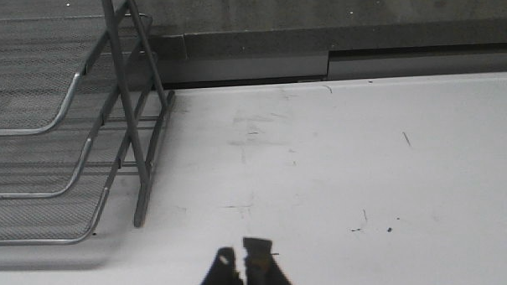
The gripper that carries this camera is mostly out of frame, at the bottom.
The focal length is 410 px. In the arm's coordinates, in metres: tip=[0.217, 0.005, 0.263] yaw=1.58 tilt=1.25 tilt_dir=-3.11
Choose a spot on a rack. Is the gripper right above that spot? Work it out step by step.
Rack: at (55, 119)
Where the gripper would land: below the picture
Error right in the picture ~ -0.161 m
Error up in the picture ~ 0.222 m
Picture right, in the arm's axes = (cos(yaw), sin(yaw)) = (cos(1.58), sin(1.58)) = (-0.009, 1.000)
Picture up, in the arm's axes = (-sin(yaw), cos(yaw)) = (-1.000, -0.009)
Move = error right * picture right + error up * picture up = -0.161 * (-0.009, 1.000) + 0.222 * (-1.000, -0.009) = (-0.221, -0.163) m
New position = tip + move = (0.217, 0.005) + (-0.221, -0.163) = (-0.004, -0.158) m
Length of the move = sqrt((-0.221)**2 + (-0.163)**2) = 0.275 m
Lined up (within 0.02 m)? 0.275 >= 0.02, so no
